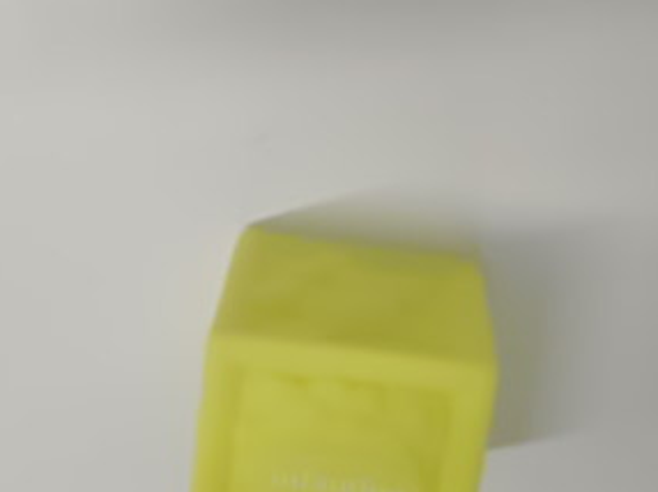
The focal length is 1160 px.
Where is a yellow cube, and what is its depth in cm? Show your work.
Position in the image: (348, 385)
Edge pixels: (202, 405), (487, 445)
Apparent size = √((487 − 202)² + (445 − 405)²) = 288 px
Real size ≈ 5.5 cm
Depth = focal length × real size / apparent size = 1160 × 5.5 / 288 = 22.2 cm
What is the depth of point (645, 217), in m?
0.262
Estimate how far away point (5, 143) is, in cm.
25.6
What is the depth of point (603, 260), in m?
0.265
